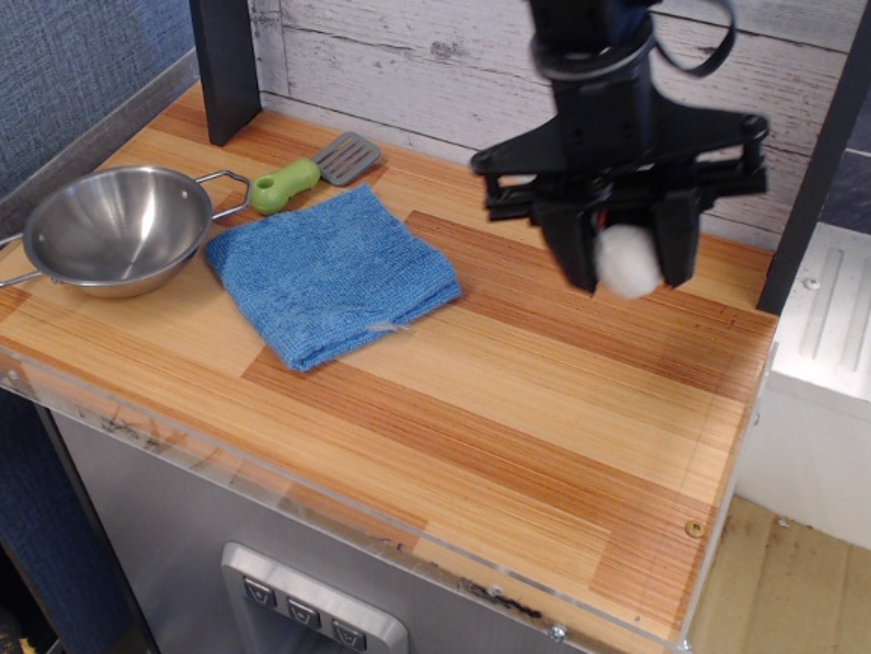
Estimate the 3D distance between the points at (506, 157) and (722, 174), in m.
0.08
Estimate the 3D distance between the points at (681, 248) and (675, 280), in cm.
1.9
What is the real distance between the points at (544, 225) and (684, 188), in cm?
5.2
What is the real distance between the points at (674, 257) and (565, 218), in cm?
4.5
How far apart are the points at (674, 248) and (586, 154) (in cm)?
5.4
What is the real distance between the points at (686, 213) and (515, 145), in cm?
6.6
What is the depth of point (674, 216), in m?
0.33
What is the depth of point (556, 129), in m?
0.34
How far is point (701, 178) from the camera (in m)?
0.32
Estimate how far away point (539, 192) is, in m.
0.34
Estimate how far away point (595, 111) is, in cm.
30.6
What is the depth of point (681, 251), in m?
0.34
